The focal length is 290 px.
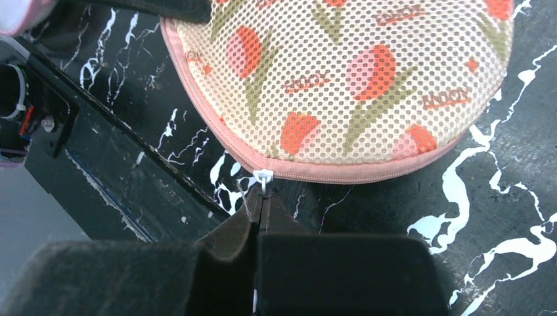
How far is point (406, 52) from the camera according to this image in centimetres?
12.9

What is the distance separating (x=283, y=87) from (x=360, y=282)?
126mm

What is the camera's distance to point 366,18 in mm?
137

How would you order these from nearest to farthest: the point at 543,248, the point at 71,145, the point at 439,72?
the point at 439,72, the point at 543,248, the point at 71,145

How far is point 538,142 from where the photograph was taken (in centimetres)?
14.9

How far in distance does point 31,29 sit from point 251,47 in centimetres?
36.5

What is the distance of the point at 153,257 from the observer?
3.2 cm

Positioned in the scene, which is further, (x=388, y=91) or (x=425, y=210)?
(x=425, y=210)

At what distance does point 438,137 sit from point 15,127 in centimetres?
46.8

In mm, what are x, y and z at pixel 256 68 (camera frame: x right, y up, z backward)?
(-12, 49, -153)

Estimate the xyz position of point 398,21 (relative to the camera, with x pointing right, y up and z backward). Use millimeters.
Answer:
(56, 65, -132)

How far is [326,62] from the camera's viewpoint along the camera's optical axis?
140 mm

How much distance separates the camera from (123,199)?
282 millimetres

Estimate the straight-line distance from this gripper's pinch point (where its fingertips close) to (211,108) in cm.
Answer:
5.6

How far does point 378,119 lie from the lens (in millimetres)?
128

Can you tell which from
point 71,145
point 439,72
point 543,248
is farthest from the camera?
point 71,145

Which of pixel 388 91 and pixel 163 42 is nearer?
pixel 388 91

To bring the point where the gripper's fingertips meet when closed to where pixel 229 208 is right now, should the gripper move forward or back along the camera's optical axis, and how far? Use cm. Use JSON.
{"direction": "forward", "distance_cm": 7.9}

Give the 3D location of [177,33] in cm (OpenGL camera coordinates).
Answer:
(-6.1, 7.7, -17.1)

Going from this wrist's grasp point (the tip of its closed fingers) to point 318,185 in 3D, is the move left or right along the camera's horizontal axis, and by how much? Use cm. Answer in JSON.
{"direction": "right", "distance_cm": 3.5}

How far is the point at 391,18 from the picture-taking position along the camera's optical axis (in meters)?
0.134

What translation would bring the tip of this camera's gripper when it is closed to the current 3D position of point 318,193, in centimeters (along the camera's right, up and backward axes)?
(3.6, -0.5, -4.9)

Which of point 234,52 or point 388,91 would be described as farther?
point 234,52

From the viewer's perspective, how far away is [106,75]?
291 mm

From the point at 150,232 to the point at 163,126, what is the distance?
0.100 m
